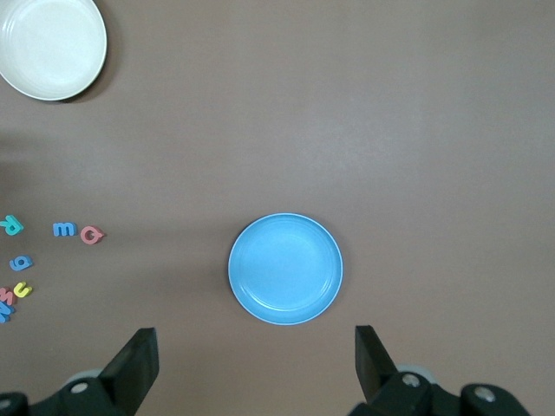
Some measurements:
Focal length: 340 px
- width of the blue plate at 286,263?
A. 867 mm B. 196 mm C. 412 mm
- B
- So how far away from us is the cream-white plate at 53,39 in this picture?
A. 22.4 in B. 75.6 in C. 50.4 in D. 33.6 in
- A
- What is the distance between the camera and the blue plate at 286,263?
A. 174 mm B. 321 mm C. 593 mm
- C
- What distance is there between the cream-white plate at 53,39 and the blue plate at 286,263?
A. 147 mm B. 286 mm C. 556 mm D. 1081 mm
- C
